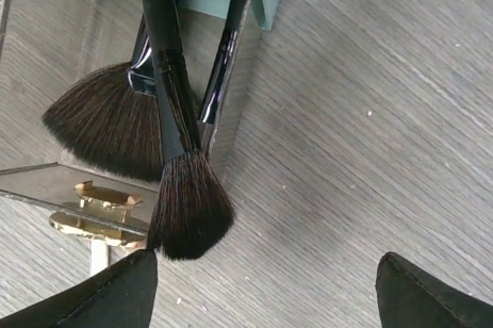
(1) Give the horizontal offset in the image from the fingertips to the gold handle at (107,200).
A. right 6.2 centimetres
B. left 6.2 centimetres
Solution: B
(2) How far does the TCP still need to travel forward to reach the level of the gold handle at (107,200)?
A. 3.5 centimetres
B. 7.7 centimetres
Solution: A
